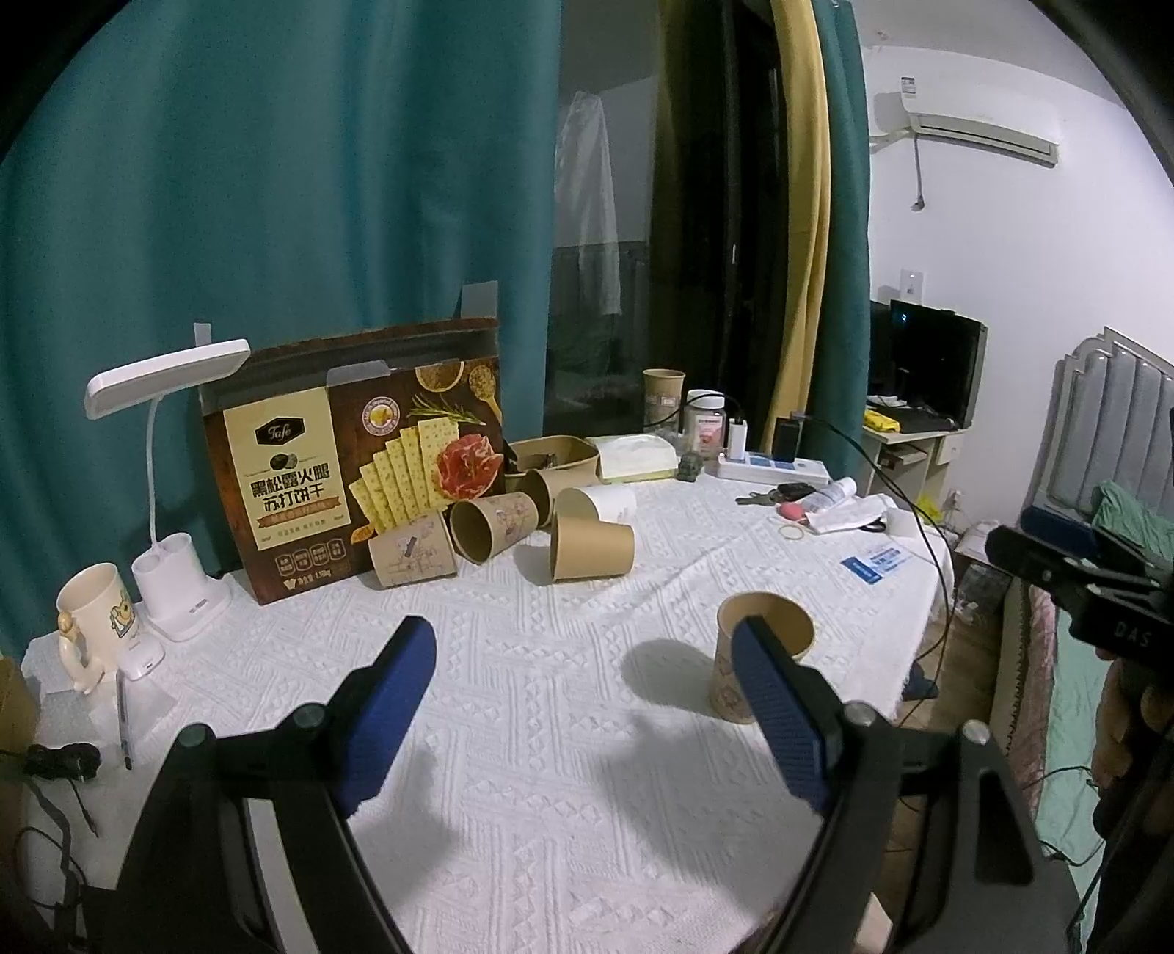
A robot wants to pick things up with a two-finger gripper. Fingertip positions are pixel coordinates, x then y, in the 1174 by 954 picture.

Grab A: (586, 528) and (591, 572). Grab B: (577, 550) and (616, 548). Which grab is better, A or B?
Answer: A

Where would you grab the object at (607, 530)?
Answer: [[552, 553], [640, 546]]

